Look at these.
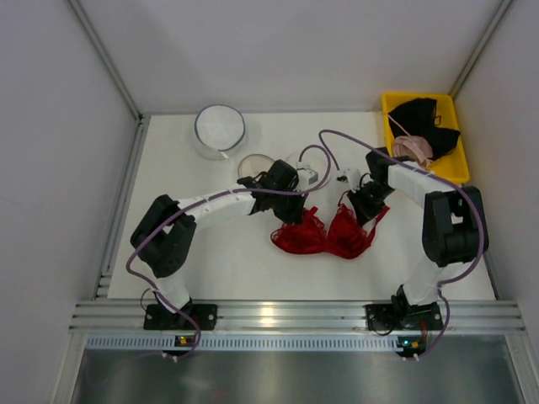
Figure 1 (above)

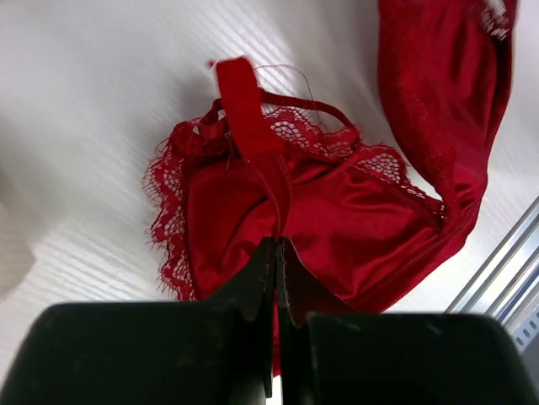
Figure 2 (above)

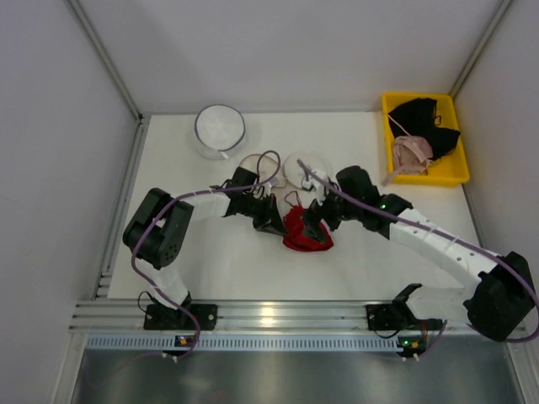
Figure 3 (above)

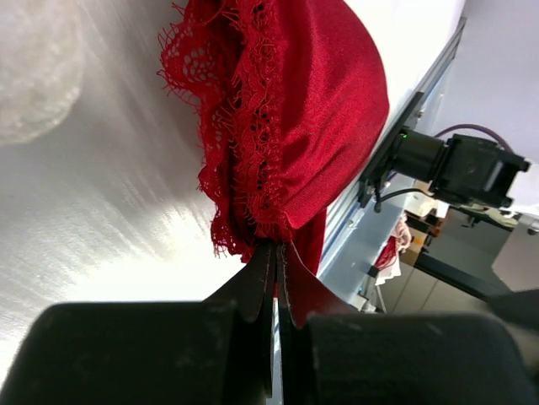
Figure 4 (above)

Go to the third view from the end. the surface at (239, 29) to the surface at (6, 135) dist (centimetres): 12
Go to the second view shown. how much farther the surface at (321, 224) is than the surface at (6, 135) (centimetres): 5
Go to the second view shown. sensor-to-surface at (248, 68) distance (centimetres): 15
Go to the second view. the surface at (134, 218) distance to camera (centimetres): 18
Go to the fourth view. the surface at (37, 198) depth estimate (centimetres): 10
